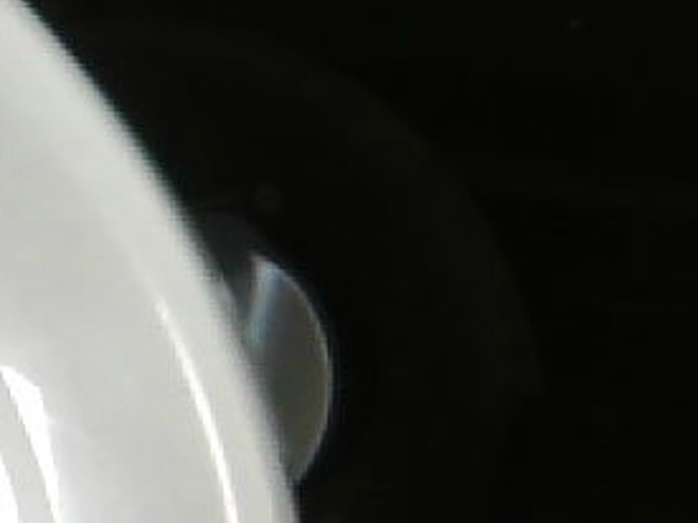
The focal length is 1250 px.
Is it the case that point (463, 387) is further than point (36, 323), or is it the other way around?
point (463, 387)

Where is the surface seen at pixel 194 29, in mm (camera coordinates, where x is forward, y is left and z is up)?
(179, 22, 33)

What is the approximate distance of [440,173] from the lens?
17.1 centimetres

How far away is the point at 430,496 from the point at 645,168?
0.05 meters

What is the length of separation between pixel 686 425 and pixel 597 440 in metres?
0.01

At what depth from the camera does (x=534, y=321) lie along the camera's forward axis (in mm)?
167

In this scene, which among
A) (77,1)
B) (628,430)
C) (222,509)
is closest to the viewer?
(222,509)

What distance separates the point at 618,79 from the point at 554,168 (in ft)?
0.04

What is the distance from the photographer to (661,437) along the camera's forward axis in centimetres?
16.3

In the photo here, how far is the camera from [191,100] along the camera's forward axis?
181 millimetres

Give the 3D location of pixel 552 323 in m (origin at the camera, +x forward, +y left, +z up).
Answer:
(0.167, -0.027, -0.008)

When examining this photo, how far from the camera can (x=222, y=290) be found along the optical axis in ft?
0.53

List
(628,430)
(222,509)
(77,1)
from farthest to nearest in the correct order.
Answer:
(77,1) > (628,430) > (222,509)

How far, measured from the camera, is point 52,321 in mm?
119

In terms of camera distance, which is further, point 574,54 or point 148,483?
point 574,54

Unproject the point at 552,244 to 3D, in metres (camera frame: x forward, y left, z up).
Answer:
(0.167, -0.027, 0.002)

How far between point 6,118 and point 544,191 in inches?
3.04

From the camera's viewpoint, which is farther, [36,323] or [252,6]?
[252,6]

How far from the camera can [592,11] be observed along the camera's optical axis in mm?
166

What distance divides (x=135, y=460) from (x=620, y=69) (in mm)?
84

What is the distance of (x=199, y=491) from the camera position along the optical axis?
0.381 ft

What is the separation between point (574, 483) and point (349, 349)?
3.5 centimetres

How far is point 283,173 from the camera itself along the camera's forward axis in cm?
17.7
